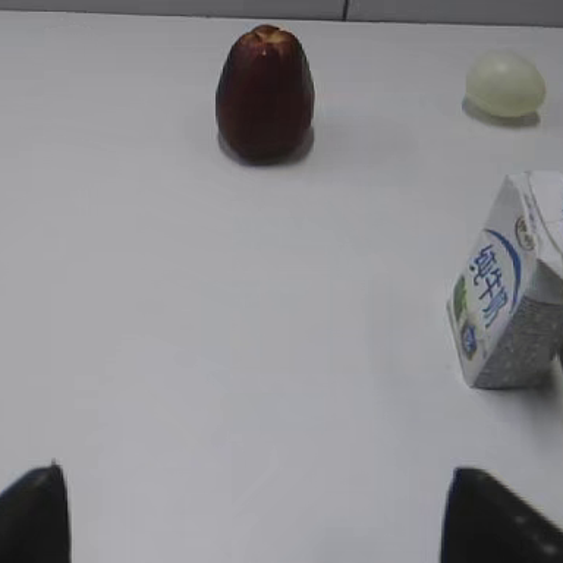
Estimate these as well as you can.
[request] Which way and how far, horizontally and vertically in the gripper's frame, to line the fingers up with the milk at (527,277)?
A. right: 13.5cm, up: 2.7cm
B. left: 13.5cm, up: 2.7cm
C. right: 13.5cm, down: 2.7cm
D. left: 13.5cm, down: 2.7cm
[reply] C
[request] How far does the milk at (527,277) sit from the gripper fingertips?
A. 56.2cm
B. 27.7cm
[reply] B
